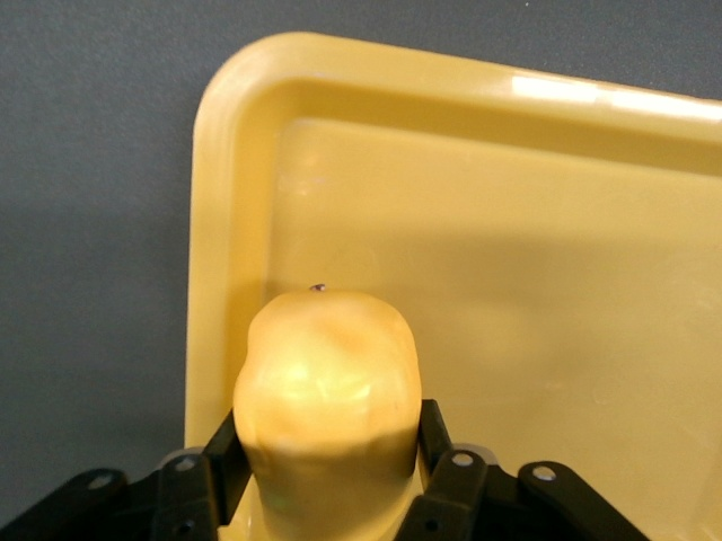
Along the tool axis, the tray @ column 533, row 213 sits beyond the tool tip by 0.031 m.
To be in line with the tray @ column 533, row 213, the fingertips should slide 0.083 m right.
